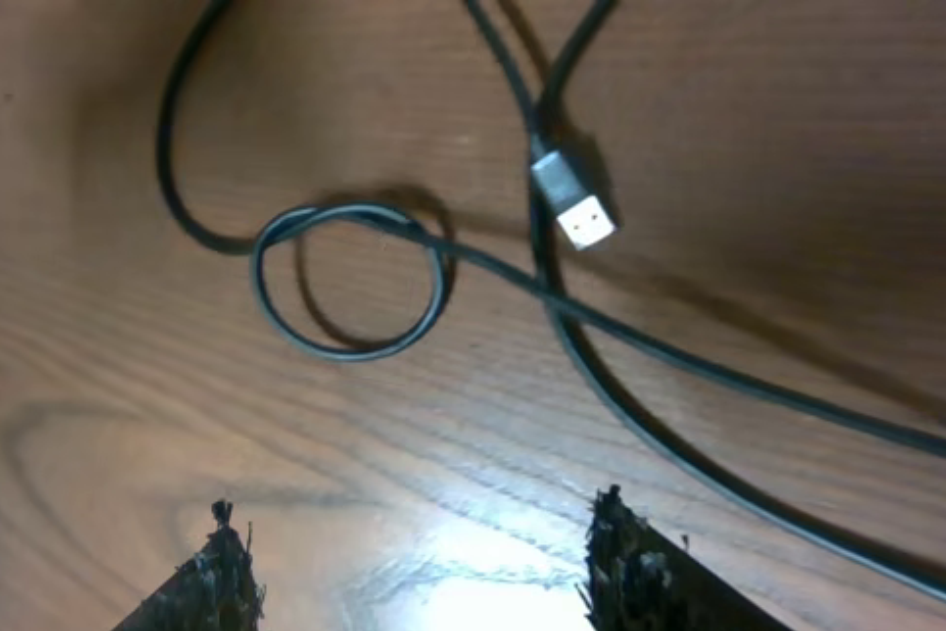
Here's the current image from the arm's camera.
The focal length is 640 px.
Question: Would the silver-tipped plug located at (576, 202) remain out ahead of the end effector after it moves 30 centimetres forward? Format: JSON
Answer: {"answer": false}

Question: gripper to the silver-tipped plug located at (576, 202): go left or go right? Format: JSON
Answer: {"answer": "right"}

